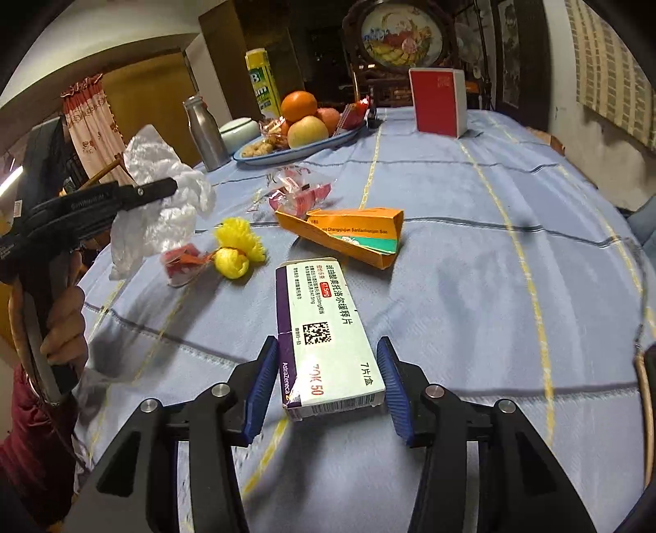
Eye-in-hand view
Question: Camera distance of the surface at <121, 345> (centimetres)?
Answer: 19.7

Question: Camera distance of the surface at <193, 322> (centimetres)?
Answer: 20.0

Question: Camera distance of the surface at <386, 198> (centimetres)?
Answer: 27.0

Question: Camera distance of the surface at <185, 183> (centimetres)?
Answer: 19.2

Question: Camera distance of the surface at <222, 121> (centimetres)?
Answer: 206.7

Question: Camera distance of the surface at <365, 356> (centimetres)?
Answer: 11.0

